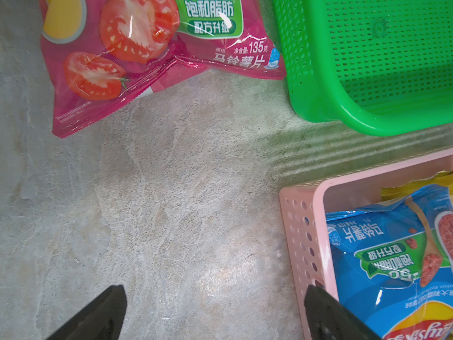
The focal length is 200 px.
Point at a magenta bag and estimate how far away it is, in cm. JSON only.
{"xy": [122, 48], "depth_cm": 13.4}
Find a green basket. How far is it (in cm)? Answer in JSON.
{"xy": [395, 65], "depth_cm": 27.8}
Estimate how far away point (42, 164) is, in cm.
19.4
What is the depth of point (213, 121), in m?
0.227
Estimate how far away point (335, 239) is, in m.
0.192
